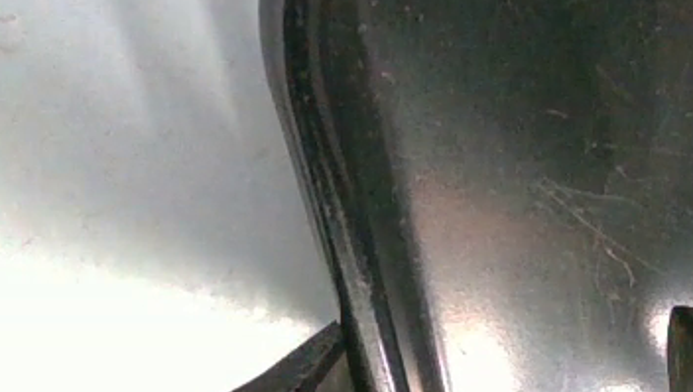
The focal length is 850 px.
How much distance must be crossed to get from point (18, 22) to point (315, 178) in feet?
0.142

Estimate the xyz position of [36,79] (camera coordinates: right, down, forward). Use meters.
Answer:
(-0.039, -0.015, 0.121)

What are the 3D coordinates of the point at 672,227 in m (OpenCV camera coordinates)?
(0.064, 0.006, 0.159)

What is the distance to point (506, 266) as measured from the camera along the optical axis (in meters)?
0.153

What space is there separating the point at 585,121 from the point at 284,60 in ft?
0.173

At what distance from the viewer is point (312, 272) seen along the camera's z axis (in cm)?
14.7

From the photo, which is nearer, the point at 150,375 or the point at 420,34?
the point at 420,34

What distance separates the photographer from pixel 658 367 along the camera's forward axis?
7.08 inches

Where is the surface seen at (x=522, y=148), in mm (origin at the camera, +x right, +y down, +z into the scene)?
(30, -8, 141)

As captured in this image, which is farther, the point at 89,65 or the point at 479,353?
the point at 479,353

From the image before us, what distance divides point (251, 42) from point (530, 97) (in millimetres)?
44

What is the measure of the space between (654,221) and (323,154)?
0.068 metres

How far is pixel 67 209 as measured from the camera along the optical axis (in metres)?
0.131

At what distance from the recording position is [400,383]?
0.523ft

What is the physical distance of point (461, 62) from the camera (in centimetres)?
13.0

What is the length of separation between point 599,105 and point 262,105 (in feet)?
0.183

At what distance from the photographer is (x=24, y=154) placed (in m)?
0.126

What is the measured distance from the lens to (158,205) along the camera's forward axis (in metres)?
0.134

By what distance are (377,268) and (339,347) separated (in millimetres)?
24

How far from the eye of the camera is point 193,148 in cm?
13.0

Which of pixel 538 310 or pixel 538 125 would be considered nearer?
pixel 538 125
